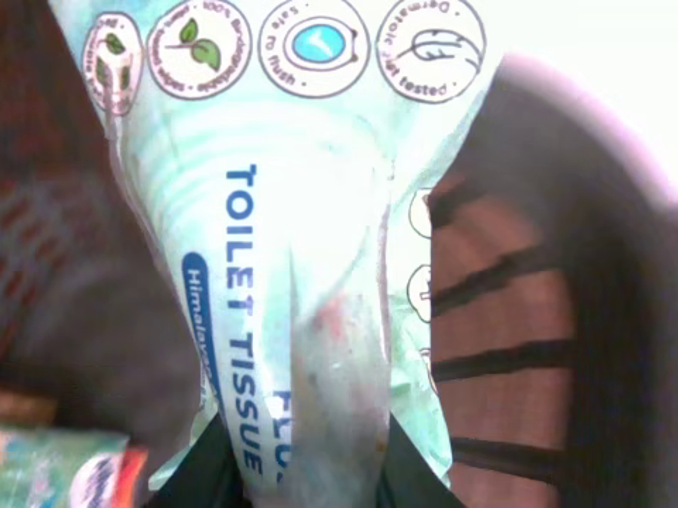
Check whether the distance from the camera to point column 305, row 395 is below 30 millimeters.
no
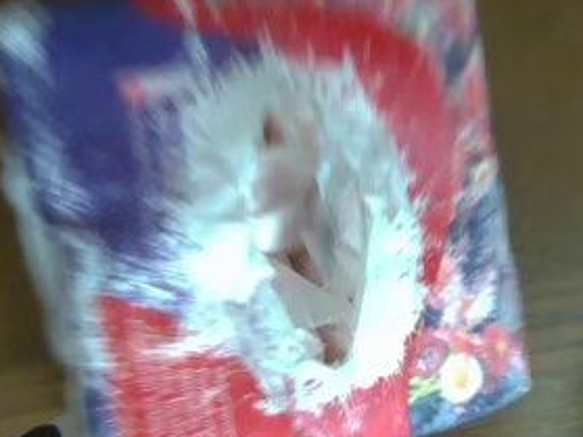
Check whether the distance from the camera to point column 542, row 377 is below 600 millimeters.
yes
